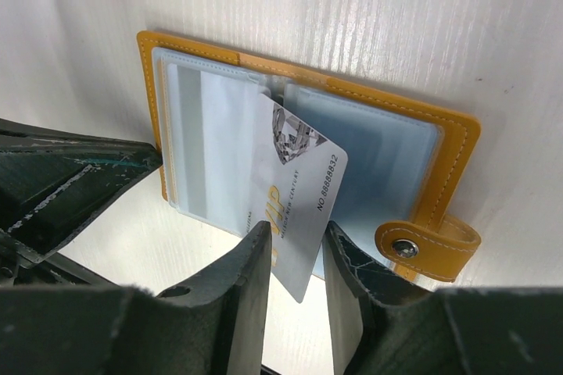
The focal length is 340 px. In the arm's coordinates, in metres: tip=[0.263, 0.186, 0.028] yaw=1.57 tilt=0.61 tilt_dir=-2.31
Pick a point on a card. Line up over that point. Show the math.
Card: pixel (299, 160)
Where the gripper would land: (295, 226)
Gap right in the picture ≈ 0.002 m
Gap up in the picture ≈ 0.032 m
Picture right, in the arm's axes = (cos(yaw), sin(yaw)) = (cos(1.57), sin(1.57)) = (0.001, 1.000)
Picture up, in the arm's axes = (-sin(yaw), cos(yaw)) = (-1.000, 0.001)
Move = gap right * picture right + gap up * picture up = 0.002 * (0.001, 1.000) + 0.032 * (-1.000, 0.001) = (-0.032, 0.002) m
Goal = tip + move = (0.263, 0.186) + (-0.032, 0.002) = (0.231, 0.188) m
Distance to move = sqrt((-0.032)^2 + 0.002^2) = 0.032 m
Lined up before moving (within 0.02 m)? 0.032 >= 0.02, so no
